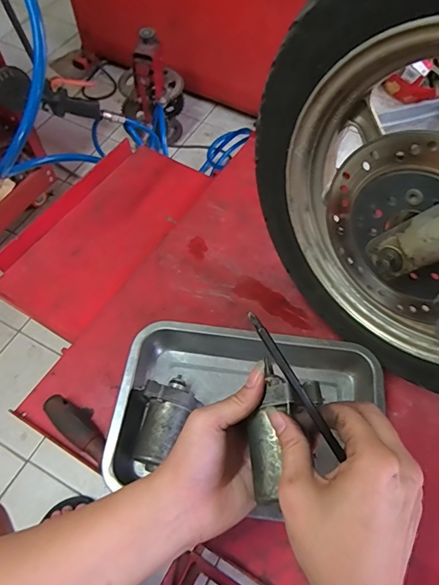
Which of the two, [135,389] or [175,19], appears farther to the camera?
[175,19]

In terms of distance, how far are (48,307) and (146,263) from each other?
0.153 m

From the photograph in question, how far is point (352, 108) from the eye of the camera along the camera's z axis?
1.357 feet

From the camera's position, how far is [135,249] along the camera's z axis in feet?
2.115

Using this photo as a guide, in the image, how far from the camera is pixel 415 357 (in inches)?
18.49

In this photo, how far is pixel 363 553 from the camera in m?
0.233

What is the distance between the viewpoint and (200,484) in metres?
0.297

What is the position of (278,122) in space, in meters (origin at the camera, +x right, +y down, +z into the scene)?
(0.062, -0.177, 0.441)

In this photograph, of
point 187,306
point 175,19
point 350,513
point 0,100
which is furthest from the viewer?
point 175,19

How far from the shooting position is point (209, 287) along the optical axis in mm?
612

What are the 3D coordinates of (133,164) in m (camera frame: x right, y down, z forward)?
(-0.149, -0.224, 0.748)

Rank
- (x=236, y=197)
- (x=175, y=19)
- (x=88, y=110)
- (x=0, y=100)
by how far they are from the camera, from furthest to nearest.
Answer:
(x=175, y=19) > (x=88, y=110) > (x=0, y=100) > (x=236, y=197)

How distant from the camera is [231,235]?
652mm

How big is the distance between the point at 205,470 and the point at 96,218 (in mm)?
489

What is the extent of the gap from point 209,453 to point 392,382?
1.108 ft

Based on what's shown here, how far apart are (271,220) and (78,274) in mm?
300

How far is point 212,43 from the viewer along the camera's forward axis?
3.751 ft

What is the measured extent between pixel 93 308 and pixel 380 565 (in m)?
0.476

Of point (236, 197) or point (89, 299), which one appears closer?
point (89, 299)

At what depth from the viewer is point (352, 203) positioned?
401mm

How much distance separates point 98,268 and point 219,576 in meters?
0.490

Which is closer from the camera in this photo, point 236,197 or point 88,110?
point 236,197

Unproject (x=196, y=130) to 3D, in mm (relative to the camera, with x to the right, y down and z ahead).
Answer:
(-65, -475, 1251)
